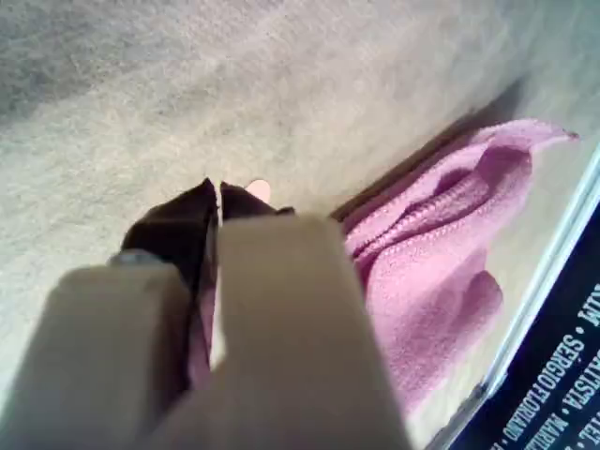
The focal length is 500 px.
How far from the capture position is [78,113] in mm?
82

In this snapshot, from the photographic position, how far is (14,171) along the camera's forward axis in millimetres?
80

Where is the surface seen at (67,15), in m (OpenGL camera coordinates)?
(-0.032, 0.032, -0.073)

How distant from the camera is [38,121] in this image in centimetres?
7.8

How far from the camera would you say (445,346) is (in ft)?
0.83

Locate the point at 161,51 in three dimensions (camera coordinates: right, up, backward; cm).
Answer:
(-2.1, 3.2, -8.6)

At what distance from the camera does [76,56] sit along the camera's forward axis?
7.7 centimetres

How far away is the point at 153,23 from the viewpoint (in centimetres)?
8.3

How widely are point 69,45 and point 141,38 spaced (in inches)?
0.48

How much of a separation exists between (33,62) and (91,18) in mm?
11

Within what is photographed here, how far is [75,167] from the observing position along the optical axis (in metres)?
0.09

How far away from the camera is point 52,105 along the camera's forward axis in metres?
0.08

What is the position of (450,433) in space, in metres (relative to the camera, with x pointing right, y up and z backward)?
(0.248, -0.294, -0.719)

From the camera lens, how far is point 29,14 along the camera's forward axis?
0.07 m
